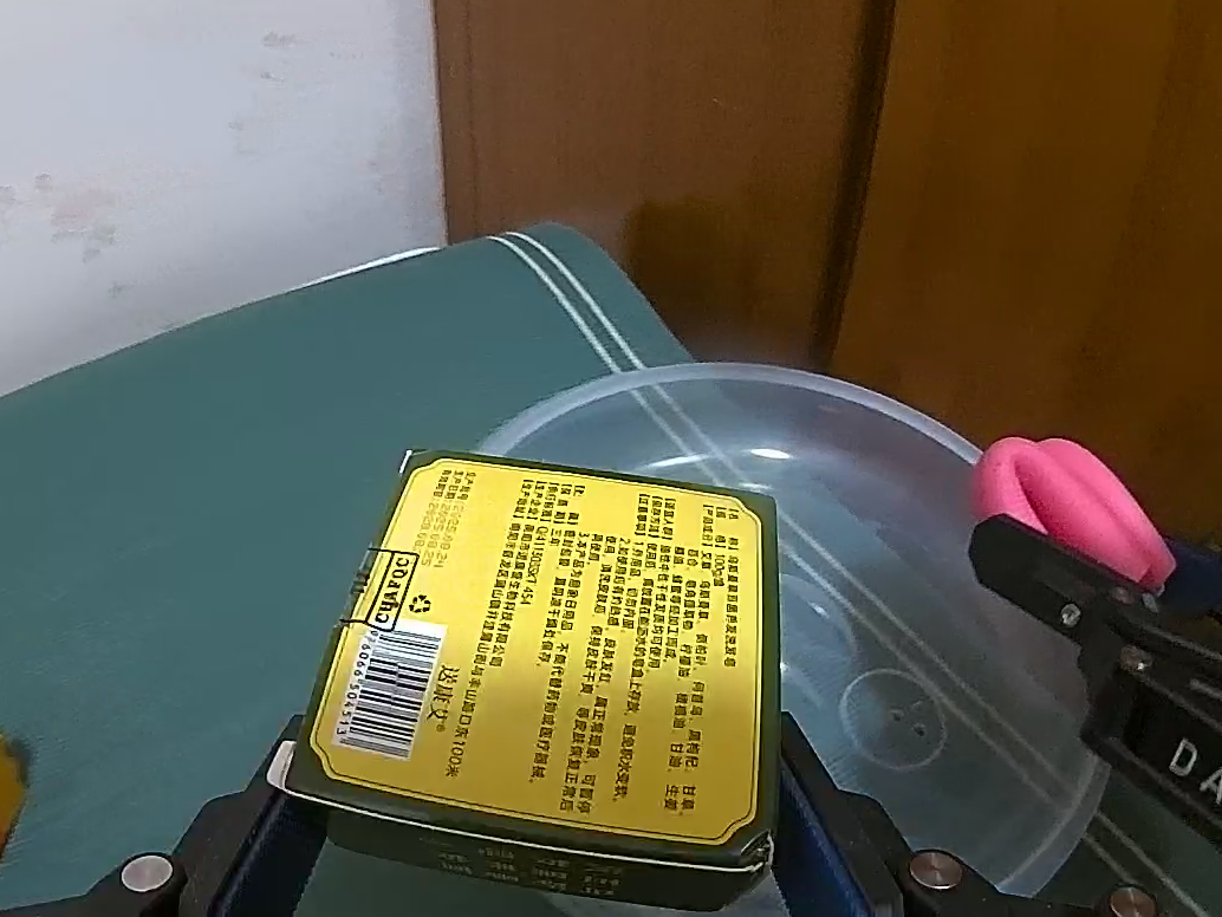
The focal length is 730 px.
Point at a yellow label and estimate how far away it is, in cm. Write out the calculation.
Location: (552, 643)
Edges: (353, 616), (762, 678)
Size in pixels = √((762 − 353)² + (678 − 616)²) = 414 px
Real size ≈ 5.5 cm
Depth = focal length × real size / size in pixels = 730 × 5.5 / 414 = 9.7 cm
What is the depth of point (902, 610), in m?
0.237
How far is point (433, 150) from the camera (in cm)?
55.6
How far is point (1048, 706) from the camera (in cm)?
18.5
